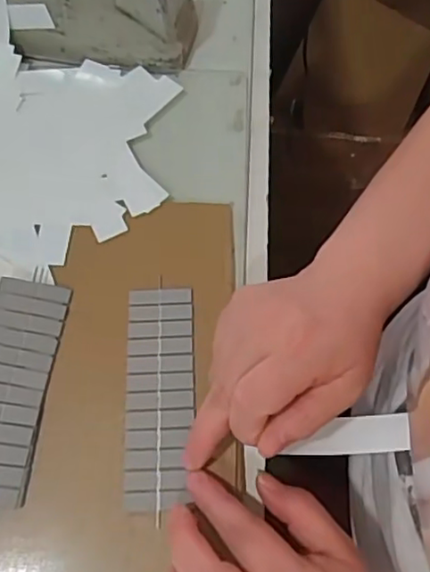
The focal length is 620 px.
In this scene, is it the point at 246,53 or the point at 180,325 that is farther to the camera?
the point at 246,53

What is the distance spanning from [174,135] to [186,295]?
0.420 feet

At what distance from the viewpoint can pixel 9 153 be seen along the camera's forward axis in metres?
0.432

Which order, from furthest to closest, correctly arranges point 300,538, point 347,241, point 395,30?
1. point 395,30
2. point 347,241
3. point 300,538

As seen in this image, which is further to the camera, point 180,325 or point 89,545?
point 180,325

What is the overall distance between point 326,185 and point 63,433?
56.2 cm

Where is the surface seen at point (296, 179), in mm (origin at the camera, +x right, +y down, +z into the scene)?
(108, -141, 795)

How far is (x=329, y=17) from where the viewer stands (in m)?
1.014

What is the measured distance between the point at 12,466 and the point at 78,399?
48 mm

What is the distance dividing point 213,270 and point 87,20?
0.210 meters

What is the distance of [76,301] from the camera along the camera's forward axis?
39.7cm

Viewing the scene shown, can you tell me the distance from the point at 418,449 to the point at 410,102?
95.5 centimetres

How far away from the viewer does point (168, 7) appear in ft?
1.405

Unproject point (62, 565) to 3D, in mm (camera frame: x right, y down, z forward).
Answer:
(-79, 143, 345)

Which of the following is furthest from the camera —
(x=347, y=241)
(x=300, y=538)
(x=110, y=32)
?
(x=110, y=32)

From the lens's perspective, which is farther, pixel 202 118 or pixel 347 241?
pixel 202 118

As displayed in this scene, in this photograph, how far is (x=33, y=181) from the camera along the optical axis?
423mm

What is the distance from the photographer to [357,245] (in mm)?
380

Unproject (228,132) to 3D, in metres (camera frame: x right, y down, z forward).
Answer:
(0.011, -0.117, 0.454)

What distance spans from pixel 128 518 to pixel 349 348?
14.9 cm

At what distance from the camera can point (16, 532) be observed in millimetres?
349

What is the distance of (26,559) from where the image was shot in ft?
1.135

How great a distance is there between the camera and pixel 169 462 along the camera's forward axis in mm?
360
